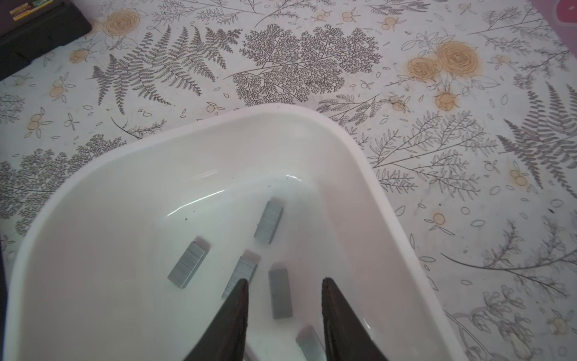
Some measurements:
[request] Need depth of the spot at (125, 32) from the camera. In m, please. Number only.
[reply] 0.224
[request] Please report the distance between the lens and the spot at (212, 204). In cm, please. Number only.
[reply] 15.6
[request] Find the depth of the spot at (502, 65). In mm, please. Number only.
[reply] 203
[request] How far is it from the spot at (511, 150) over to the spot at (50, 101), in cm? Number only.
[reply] 42.5
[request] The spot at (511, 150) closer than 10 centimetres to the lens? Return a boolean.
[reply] false
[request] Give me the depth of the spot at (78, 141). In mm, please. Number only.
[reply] 181
